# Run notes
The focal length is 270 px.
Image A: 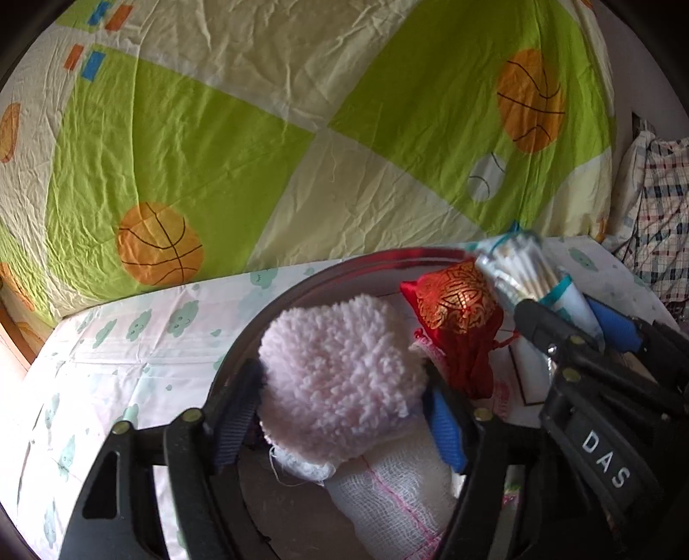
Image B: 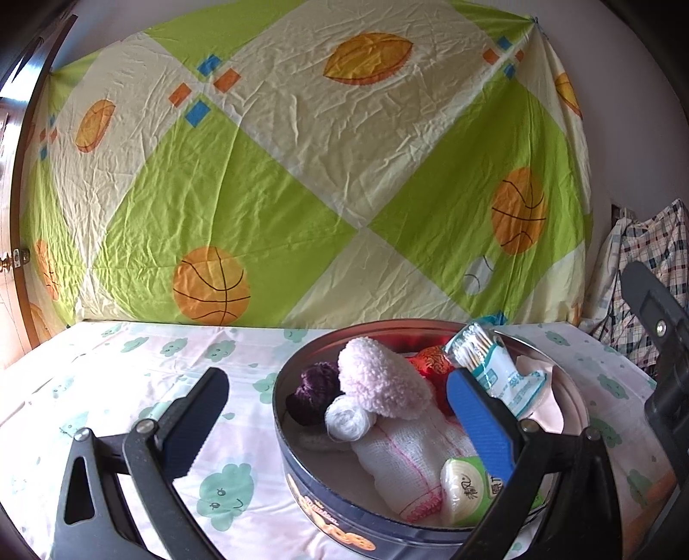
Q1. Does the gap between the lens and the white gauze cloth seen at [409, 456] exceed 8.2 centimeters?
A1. yep

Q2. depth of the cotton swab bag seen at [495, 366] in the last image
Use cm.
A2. The cotton swab bag seen at [495, 366] in the last image appears at a camera distance of 19.8 centimeters.

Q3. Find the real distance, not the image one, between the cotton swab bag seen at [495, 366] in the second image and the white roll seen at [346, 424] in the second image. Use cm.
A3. The direct distance between the cotton swab bag seen at [495, 366] in the second image and the white roll seen at [346, 424] in the second image works out to 14.0 centimeters.

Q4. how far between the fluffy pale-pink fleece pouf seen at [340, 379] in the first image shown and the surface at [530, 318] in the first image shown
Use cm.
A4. A straight line from the fluffy pale-pink fleece pouf seen at [340, 379] in the first image shown to the surface at [530, 318] in the first image shown would be 9.6 centimeters long.

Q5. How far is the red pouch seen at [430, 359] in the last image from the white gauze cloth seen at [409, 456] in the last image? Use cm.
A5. The straight-line distance between the red pouch seen at [430, 359] in the last image and the white gauze cloth seen at [409, 456] in the last image is 12.4 centimeters.

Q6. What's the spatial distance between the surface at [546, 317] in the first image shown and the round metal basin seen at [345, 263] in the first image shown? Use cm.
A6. The actual distance between the surface at [546, 317] in the first image shown and the round metal basin seen at [345, 263] in the first image shown is close to 16.2 centimeters.

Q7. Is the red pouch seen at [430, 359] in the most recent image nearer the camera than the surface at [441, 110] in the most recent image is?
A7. yep

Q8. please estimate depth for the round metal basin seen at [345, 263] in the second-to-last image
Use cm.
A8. The distance from the camera to the round metal basin seen at [345, 263] in the second-to-last image is 22.4 centimeters.

